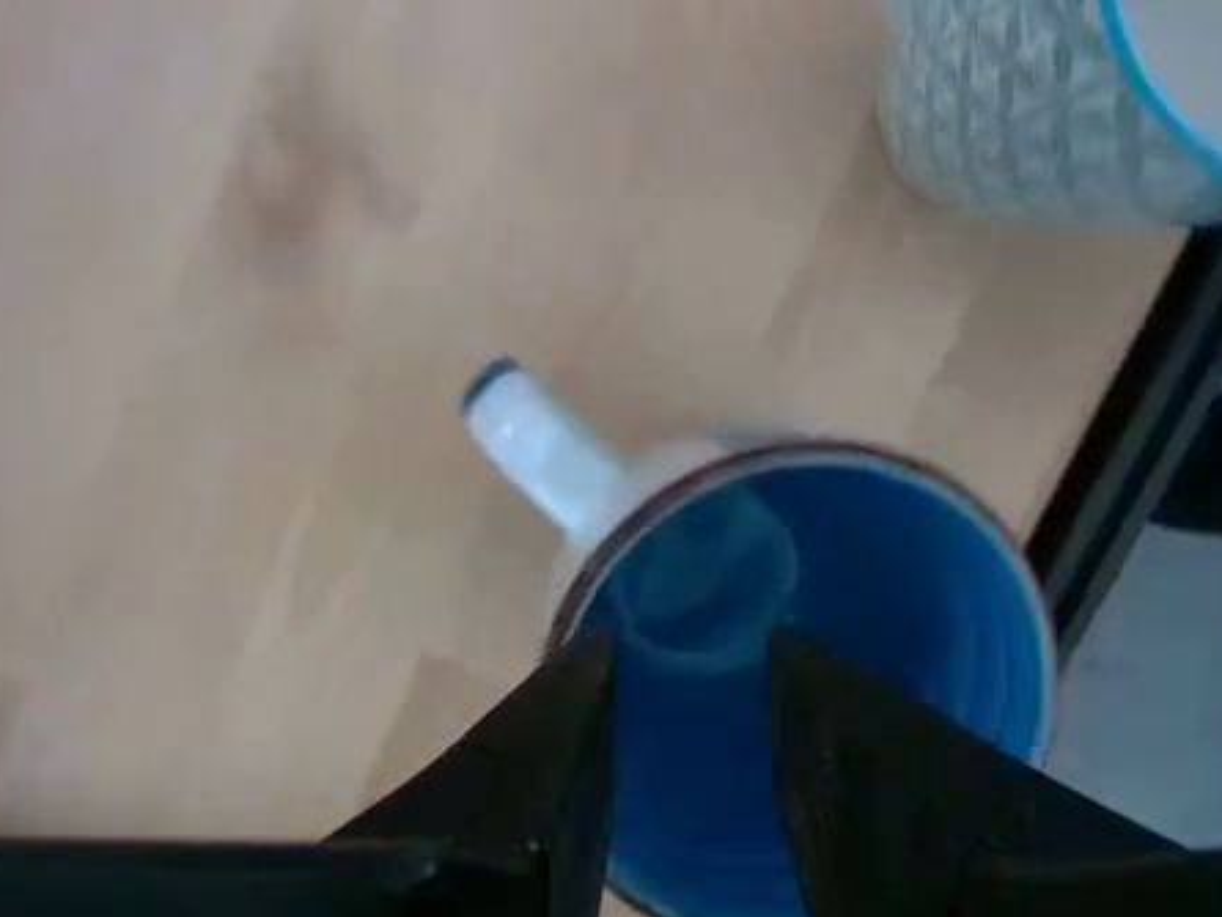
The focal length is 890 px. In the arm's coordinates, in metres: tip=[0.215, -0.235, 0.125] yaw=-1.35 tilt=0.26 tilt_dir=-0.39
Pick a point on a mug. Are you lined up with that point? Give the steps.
Mug: pixel (740, 534)
Spot straight below the gripper: (568, 502)
Error right in the picture ≈ 0.045 m
Error up in the picture ≈ -0.008 m
Picture right, in the arm's axes = (cos(yaw), sin(yaw)) = (cos(-1.35), sin(-1.35)) = (0.219, -0.976)
Picture up, in the arm's axes = (-sin(yaw), cos(yaw)) = (0.976, 0.219)
Move = error right × picture right + error up × picture up = 0.045 × (0.219, -0.976) + (-0.008) × (0.976, 0.219) = (0.002, -0.046) m
Target = tip + move = (0.215, -0.235) + (0.002, -0.046) = (0.217, -0.281) m
Length of the move = √(0.002² + (-0.046)²) = 0.046 m
Lined up (within 0.02 m)? 0.046 ≥ 0.02, so no
